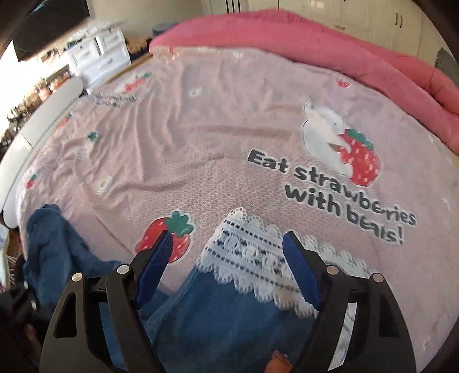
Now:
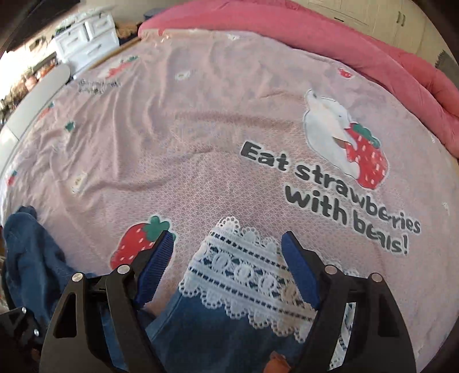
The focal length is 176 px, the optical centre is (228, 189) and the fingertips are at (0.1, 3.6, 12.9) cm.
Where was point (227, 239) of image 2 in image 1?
[237, 225]
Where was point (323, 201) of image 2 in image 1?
[318, 196]
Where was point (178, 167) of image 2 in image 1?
[195, 172]
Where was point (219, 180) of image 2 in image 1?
[230, 181]
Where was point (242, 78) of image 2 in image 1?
[248, 94]
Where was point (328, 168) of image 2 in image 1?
[323, 169]
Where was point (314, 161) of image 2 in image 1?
[310, 163]
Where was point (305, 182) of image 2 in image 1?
[302, 181]
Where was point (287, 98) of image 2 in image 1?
[287, 110]
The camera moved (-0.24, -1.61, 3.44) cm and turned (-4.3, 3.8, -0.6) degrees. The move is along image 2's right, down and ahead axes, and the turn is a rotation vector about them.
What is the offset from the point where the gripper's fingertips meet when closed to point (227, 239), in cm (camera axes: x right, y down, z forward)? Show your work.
Match in image 1: (237, 225)
Lens distortion: small
Corrected for the turn = (237, 225) rotated by (4.3, -3.8, 0.6) degrees = (225, 211)
Shift in y = 211 - 239 = -28 px
Pixels from centre = 211 - 189 = 22 px
Depth = (focal length * move down - pixels from centre * move ahead) / shift = (176 * (-1.61) - 22 * 3.44) / (-28) = (-283.36 - 75.68) / (-28) = -359.04 / (-28) = 12.8 cm
Right of the camera ~ 0.0 cm
Down from the camera ~ 3.8 cm
Offset = (right, down, depth) - fingertips = (0.0, 3.8, 12.8) - (0.1, 3.6, 12.9) = (-0.1, 0.2, -0.1) cm
Is that point where the fingertips would close? yes
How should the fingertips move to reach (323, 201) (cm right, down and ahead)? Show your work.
Match in image 1: (318, 196)
Lens distortion: large, but it mostly cancels out here
Corrected for the turn = (318, 196) rotated by (4.3, -3.8, 0.6) degrees = (304, 184)
Shift in x = 304 - 323 = -19 px
Pixels from centre = 304 - 228 = 76 px
Depth = (focal length * move right - pixels from centre * move ahead) / shift = (176 * (-0.24) - 76 * 3.44) / (-19) = (-42.24 - 261.44) / (-19) = -303.68 / (-19) = 16.0 cm
Right of the camera ~ 9.8 cm
Down from the camera ~ 1.2 cm
Offset = (right, down, depth) - fingertips = (9.8, 1.2, 16.0) - (0.1, 3.6, 12.9) = (9.7, -2.4, 3.1) cm
Is that point where the fingertips would close? no
